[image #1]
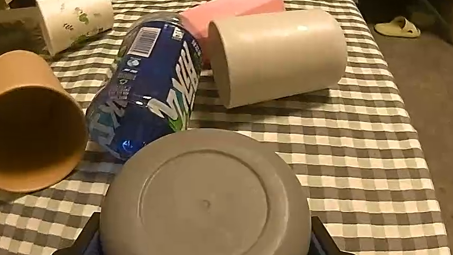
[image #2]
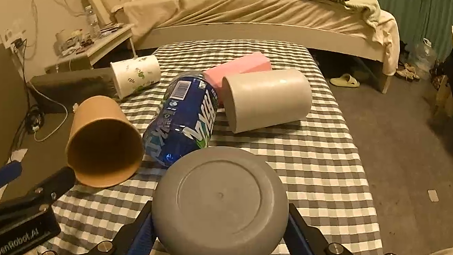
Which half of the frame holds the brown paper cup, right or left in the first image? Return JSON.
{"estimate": "left"}

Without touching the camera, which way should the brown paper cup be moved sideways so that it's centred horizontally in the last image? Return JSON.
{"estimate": "right"}

